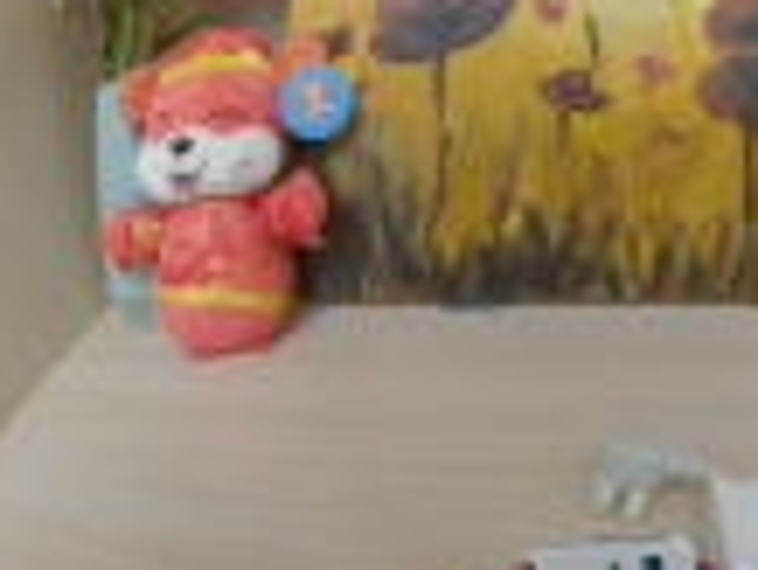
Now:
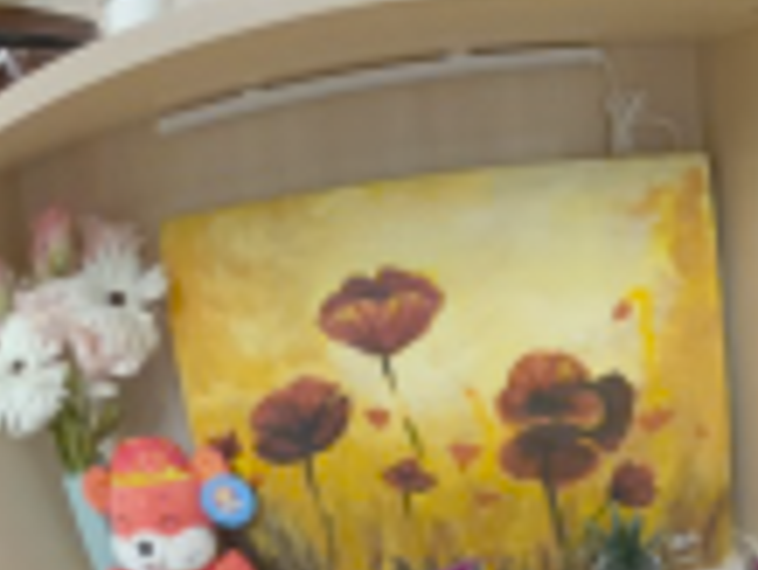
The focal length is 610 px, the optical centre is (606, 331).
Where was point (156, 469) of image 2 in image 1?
[229, 52]
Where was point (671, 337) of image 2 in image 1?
out of view
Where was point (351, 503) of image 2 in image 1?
[485, 122]
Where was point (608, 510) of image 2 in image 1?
out of view
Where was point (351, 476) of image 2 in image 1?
[495, 84]
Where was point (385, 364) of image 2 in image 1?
out of view
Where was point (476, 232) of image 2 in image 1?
out of view
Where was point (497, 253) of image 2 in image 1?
out of view
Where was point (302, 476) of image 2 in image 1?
[427, 80]
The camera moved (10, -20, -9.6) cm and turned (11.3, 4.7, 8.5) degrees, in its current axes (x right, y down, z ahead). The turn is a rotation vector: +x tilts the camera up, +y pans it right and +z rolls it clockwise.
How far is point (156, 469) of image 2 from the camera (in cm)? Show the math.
Same point in image 1: (229, 52)
Lens distortion: too large to triangulate
Depth ≈ 41.0 cm
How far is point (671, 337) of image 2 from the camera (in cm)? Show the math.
Same point in image 1: out of view, so can't triangulate
Depth ≈ 52.5 cm
